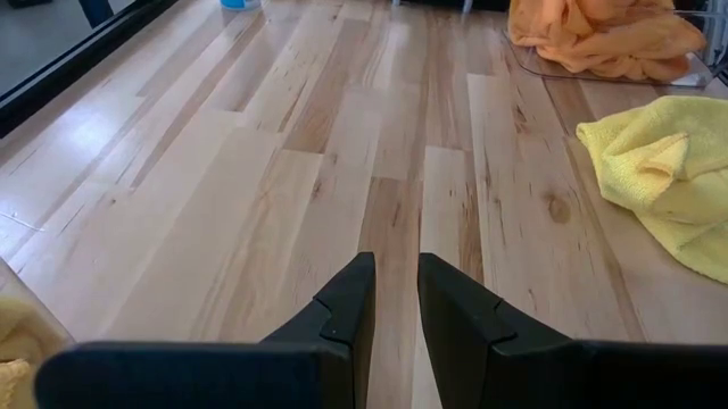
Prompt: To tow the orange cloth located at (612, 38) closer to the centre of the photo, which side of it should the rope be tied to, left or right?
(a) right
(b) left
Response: b

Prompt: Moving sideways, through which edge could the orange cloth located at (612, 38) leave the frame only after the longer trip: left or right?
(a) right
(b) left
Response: b

